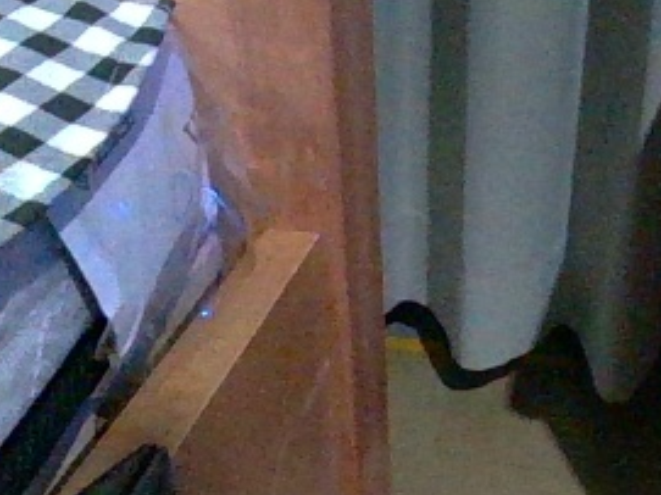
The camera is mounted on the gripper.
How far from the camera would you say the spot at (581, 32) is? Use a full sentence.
In this image, the depth of the spot at (581, 32) is roughly 0.768 m.
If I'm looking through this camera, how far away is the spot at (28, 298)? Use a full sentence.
The spot at (28, 298) has a depth from the camera of 0.258 m.
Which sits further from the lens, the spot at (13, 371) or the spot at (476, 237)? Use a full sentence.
When the spot at (476, 237) and the spot at (13, 371) are compared by camera distance, the farther is the spot at (476, 237).
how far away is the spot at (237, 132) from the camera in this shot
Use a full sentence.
The spot at (237, 132) has a depth from the camera of 0.372 m.
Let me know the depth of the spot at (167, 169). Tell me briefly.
The depth of the spot at (167, 169) is 0.324 m.
